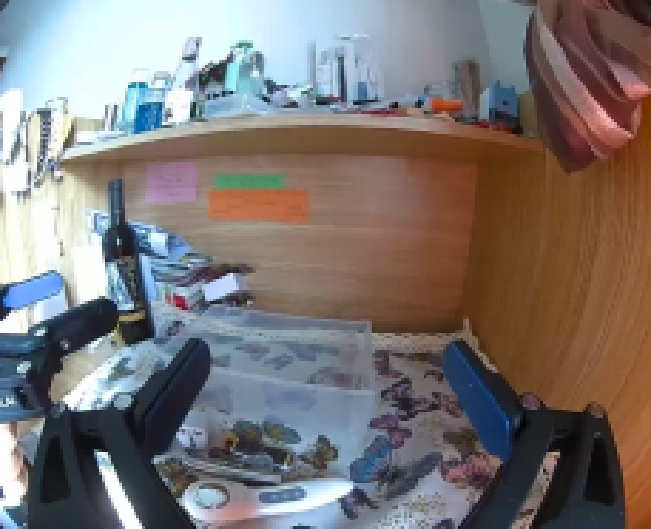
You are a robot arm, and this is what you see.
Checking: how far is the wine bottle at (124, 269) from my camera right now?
36.0 cm
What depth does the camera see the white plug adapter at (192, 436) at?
21.7 cm
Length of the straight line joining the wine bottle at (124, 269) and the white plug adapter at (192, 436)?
29.2 cm
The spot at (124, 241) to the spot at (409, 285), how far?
52.0 cm
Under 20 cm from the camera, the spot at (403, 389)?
Nope
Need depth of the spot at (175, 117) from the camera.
29.4 cm
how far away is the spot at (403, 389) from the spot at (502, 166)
36.5 cm
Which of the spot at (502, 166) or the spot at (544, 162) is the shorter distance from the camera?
The spot at (544, 162)
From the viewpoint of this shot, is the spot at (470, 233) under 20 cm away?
Nope
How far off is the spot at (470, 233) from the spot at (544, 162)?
24.8 cm
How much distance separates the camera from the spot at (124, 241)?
35.9 cm
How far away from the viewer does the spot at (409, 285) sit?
51.3 cm
